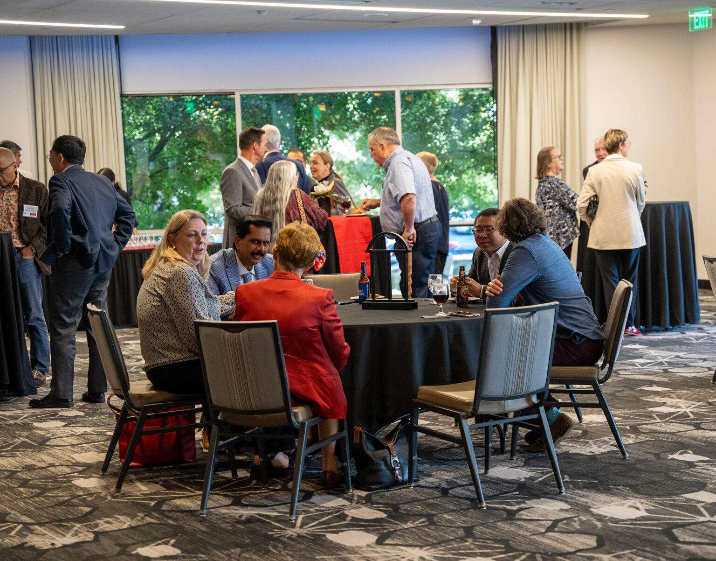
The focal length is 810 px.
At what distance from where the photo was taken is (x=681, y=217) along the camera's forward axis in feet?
24.5

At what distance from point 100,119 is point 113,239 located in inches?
196

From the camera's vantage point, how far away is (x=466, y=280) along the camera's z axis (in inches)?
164

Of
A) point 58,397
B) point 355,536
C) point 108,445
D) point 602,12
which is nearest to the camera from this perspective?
point 355,536

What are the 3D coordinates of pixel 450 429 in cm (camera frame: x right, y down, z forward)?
(50, 81, 441)

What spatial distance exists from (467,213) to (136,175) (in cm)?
426

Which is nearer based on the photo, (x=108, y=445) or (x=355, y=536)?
(x=355, y=536)

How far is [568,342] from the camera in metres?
3.81

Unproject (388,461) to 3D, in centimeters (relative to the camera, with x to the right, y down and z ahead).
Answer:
(13, 77, 346)

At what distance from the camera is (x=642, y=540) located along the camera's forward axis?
110 inches

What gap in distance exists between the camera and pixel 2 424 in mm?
4832

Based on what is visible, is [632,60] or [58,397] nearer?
[58,397]

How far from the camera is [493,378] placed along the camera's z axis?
318 centimetres

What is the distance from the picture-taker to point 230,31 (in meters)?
9.34

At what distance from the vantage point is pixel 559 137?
401 inches

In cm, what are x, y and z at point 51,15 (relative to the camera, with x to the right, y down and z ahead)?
(-303, -261, 801)

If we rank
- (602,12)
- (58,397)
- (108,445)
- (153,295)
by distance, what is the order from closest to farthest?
(153,295), (108,445), (58,397), (602,12)

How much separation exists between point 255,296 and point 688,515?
1849 millimetres

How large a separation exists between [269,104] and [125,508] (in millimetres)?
7599

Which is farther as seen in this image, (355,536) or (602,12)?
(602,12)

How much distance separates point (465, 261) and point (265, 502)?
25.1ft

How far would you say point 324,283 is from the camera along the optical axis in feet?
15.9

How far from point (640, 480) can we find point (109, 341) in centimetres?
234
